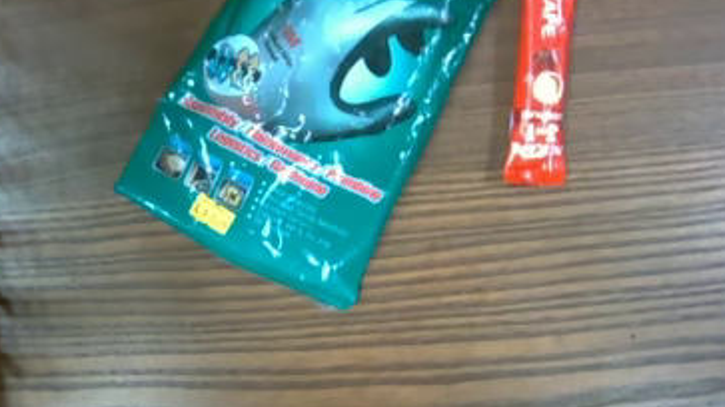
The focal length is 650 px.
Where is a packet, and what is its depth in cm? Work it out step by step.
Pixel: (276, 156)
Endpoints: (212, 24), (431, 126)
Span in the image = √((431 − 212)² + (126 − 24)²) = 242 px
Real span ≈ 12.5 cm
Depth = focal length × real span ÷ span in the image = 650 × 12.5 ÷ 242 = 33.6 cm
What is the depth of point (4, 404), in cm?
36.5
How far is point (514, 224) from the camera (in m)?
0.36
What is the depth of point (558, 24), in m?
0.33
